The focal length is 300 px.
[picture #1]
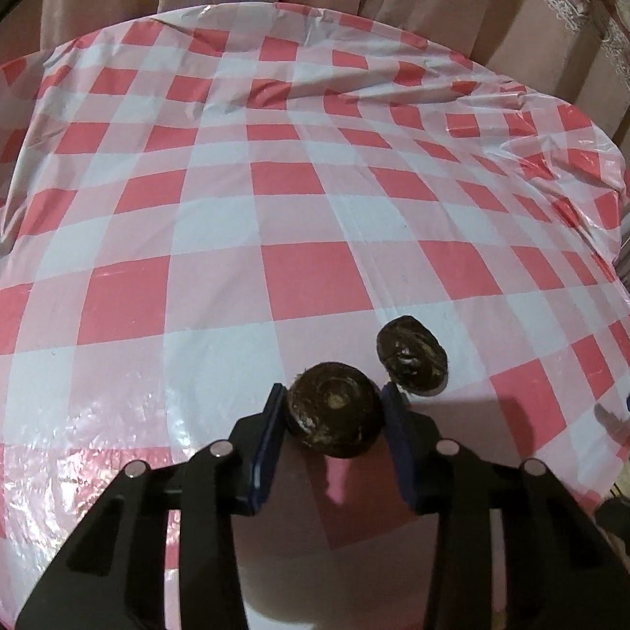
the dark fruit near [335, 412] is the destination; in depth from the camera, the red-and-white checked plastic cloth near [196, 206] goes closer
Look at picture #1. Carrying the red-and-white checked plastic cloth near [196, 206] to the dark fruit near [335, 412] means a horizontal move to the right in the frame.
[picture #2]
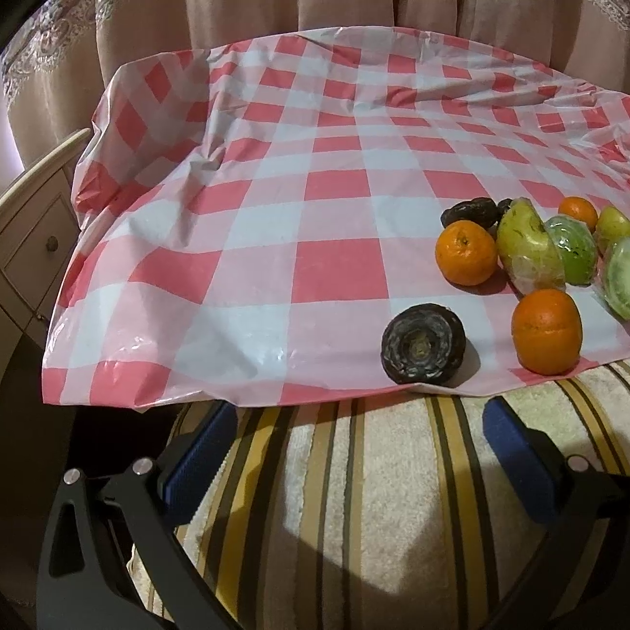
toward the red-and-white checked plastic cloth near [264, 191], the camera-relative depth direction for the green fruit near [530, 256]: farther
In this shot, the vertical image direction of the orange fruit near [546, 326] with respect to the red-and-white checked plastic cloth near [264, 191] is down.
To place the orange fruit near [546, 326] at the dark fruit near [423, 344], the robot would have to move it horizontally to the left in the image.
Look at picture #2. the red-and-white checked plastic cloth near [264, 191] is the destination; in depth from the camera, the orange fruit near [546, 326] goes farther
